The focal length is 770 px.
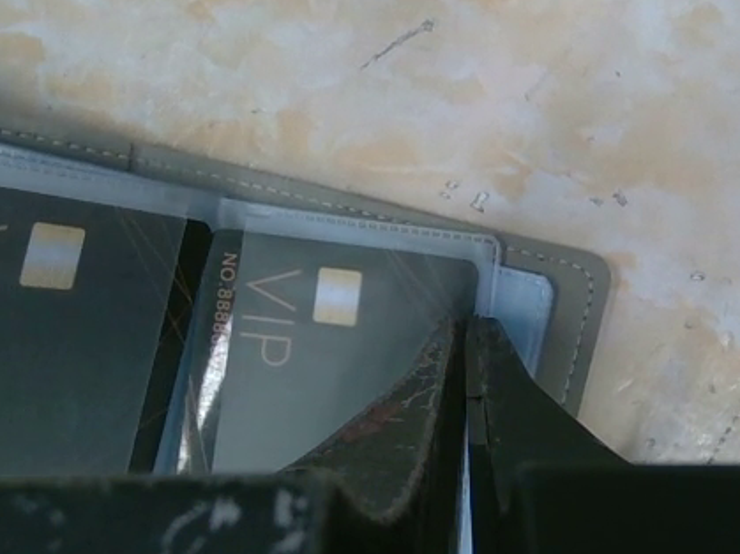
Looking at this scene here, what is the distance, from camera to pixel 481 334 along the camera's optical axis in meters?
0.13

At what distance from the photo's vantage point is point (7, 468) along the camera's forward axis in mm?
147

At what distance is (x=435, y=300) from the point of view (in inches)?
5.88

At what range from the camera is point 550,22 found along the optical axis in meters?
0.15

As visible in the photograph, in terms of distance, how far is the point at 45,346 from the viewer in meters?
0.14

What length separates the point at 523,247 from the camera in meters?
0.15

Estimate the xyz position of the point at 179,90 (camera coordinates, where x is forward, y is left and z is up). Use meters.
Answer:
(0.169, 0.040, 0.040)

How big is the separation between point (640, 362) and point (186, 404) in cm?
8.9

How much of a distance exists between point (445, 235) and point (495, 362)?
0.146ft

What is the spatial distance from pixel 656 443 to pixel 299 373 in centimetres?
7.3

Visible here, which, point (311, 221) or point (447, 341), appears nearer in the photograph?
point (447, 341)

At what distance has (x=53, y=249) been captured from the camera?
142 millimetres

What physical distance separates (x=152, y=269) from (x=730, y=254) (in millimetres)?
112

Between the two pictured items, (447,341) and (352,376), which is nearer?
(447,341)

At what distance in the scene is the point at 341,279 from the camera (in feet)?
0.49

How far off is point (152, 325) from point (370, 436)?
74 millimetres

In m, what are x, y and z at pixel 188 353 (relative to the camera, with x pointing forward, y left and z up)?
(0.153, 0.034, -0.014)

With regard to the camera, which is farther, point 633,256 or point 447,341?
point 633,256

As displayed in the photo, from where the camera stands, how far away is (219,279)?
0.15 meters

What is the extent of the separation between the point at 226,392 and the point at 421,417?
0.07 m

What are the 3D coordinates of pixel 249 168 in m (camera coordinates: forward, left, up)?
(0.167, 0.025, 0.023)
